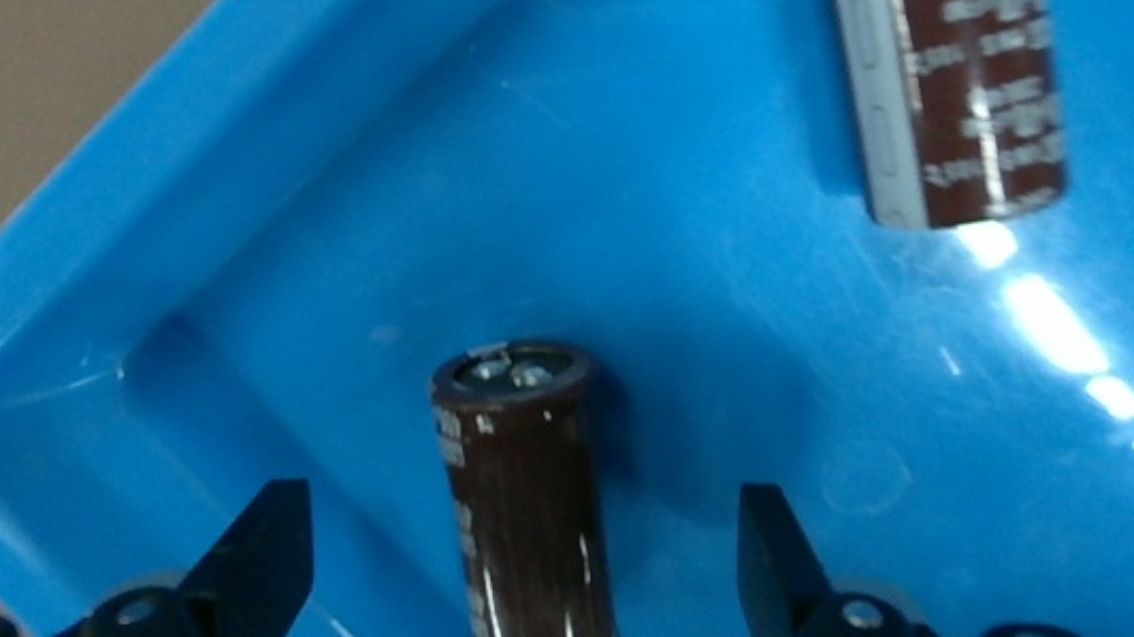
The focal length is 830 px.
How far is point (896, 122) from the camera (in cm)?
12.0
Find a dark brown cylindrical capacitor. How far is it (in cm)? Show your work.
Position in the image: (510, 397)
Edge pixels: (461, 536), (599, 525)
Span in pixels = √((599 - 461)² + (536 - 525)²) = 138 px
Physical span ≈ 2.3 cm
Depth = focal length × physical span / span in pixels = 830 × 2.3 / 138 = 13.8 cm
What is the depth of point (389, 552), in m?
0.173
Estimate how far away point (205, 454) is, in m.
0.171
